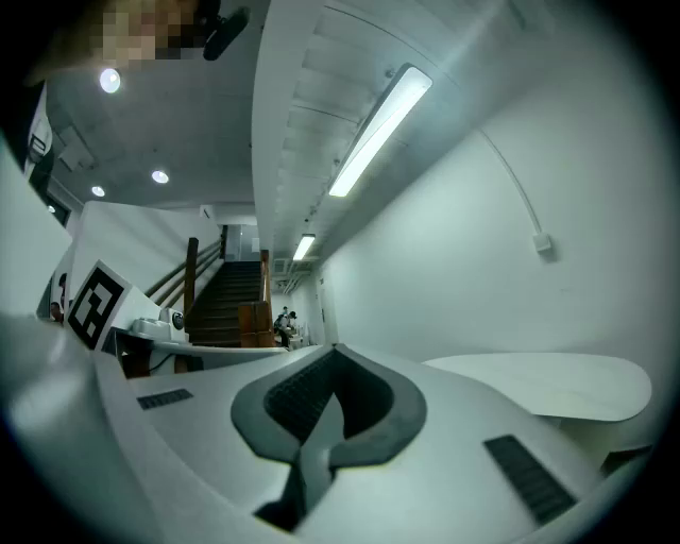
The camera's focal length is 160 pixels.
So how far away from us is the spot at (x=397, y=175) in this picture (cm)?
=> 143.7 centimetres.
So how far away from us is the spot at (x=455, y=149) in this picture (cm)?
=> 86.5 centimetres.
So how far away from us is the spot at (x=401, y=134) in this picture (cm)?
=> 116.3 centimetres.
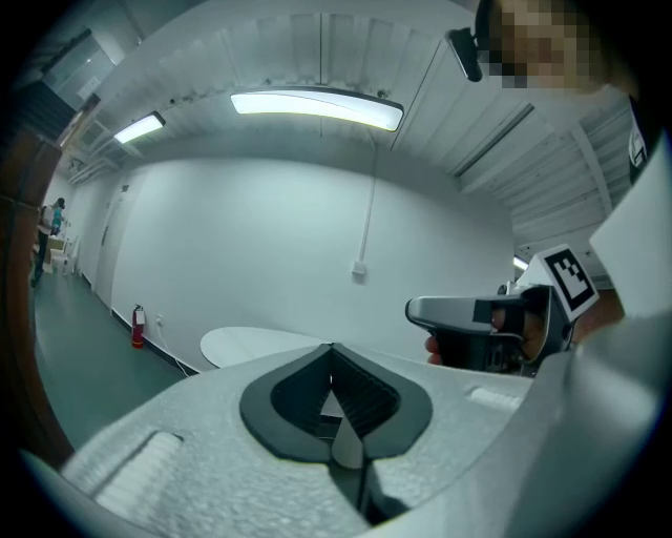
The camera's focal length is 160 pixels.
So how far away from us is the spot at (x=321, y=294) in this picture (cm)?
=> 116.4 centimetres.
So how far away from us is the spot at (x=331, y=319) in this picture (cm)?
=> 114.8 centimetres.
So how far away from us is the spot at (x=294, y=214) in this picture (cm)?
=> 122.4 centimetres.
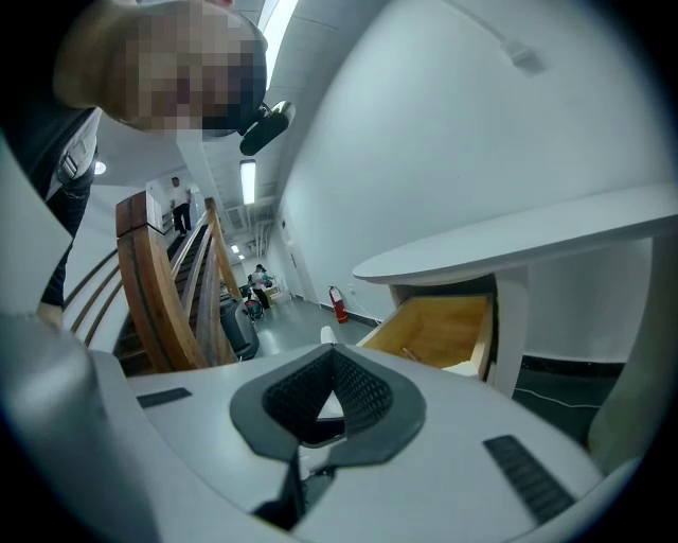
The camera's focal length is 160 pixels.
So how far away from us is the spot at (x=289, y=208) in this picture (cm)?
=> 255.9 centimetres.
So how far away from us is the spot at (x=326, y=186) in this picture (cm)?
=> 145.3 centimetres.
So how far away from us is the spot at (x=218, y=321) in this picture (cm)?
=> 126.2 centimetres.
